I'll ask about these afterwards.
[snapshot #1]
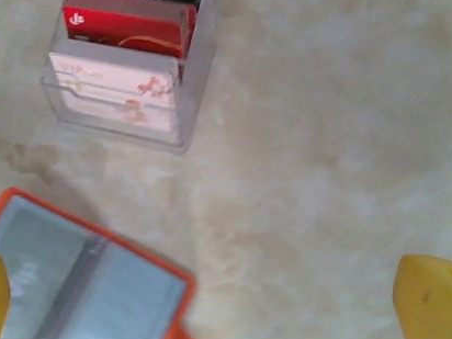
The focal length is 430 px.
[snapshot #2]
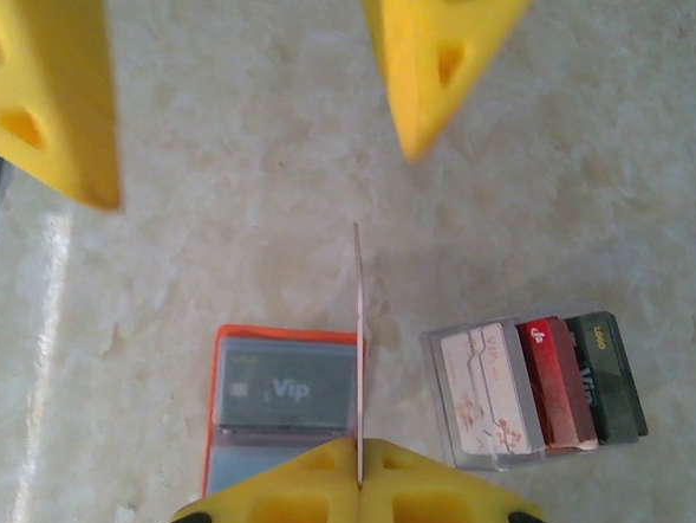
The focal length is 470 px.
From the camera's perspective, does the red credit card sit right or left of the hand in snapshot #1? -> left
